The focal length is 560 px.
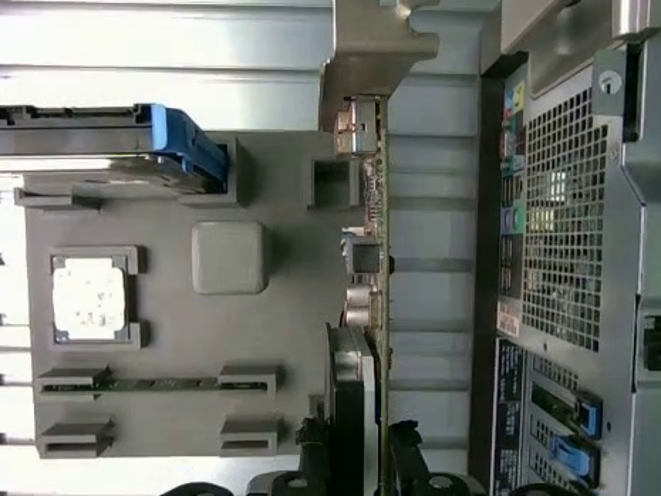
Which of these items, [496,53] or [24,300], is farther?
[24,300]

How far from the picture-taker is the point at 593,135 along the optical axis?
23.5 centimetres

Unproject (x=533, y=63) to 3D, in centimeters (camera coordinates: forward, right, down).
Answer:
(30.9, 11.1, -10.1)

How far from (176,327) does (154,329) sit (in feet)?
0.05

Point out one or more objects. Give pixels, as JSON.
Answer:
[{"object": "gpu", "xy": [364, 282]}]

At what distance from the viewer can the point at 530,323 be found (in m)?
0.30

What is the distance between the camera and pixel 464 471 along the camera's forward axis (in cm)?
36.9

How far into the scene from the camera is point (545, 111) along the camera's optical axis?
287 mm

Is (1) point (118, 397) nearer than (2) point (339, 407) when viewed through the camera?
No

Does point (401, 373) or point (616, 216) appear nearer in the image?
point (616, 216)

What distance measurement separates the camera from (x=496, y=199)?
349 millimetres

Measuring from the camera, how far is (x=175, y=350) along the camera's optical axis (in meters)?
0.36

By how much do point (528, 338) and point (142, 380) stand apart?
0.781 ft

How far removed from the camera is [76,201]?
12.74 inches

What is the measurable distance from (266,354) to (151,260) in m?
0.10

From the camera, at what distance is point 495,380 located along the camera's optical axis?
352 millimetres

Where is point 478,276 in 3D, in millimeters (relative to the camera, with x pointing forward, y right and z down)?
(352, 93, 18)

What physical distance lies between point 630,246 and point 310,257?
201 millimetres
